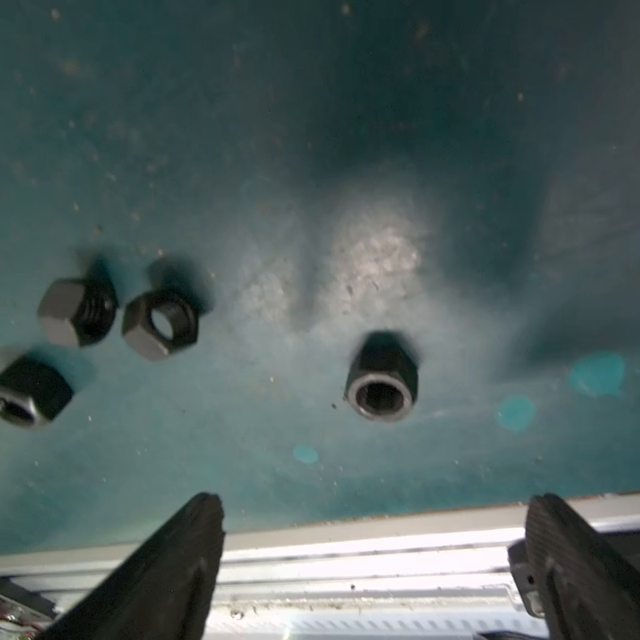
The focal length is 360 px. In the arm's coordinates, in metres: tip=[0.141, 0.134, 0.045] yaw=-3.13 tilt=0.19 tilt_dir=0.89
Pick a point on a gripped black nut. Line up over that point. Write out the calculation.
Gripped black nut: at (77, 308)
Where the gripper would land: (381, 403)
Offset right in the picture ≈ -0.084 m
Offset up in the picture ≈ 0.040 m
Picture right, in the arm's axes = (cos(yaw), sin(yaw)) = (cos(-3.13), sin(-3.13)) = (-1.000, -0.012)
Picture up, in the arm's axes = (-sin(yaw), cos(yaw)) = (0.012, -1.000)
Move = offset right × picture right + offset up × picture up = -0.084 × (-1.000, -0.012) + 0.040 × (0.012, -1.000) = (0.084, -0.039) m
New position = tip + move = (0.141, 0.134) + (0.084, -0.039) = (0.225, 0.095) m
Length of the move = √(0.084² + (-0.039)²) = 0.093 m
Lined up before the move (within 0.02 m)? 0.093 ≥ 0.02, so no
